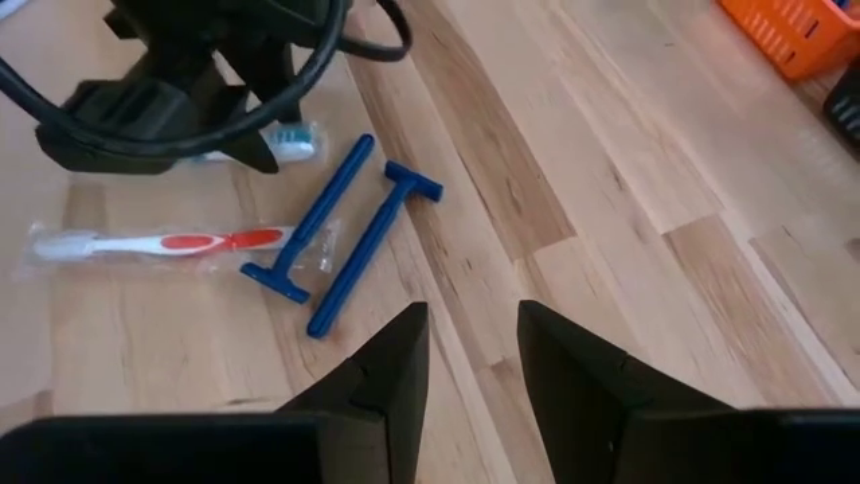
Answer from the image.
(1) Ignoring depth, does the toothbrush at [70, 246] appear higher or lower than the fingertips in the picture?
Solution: higher
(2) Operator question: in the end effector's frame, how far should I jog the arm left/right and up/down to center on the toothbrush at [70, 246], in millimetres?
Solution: 236mm left / 39mm down
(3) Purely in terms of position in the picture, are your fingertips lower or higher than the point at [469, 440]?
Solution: higher
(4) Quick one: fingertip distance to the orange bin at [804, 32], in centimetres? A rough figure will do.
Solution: 30cm
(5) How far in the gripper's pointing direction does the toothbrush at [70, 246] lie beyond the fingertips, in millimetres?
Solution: 147mm
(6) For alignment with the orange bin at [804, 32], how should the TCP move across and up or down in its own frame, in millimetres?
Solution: 209mm right / 82mm up
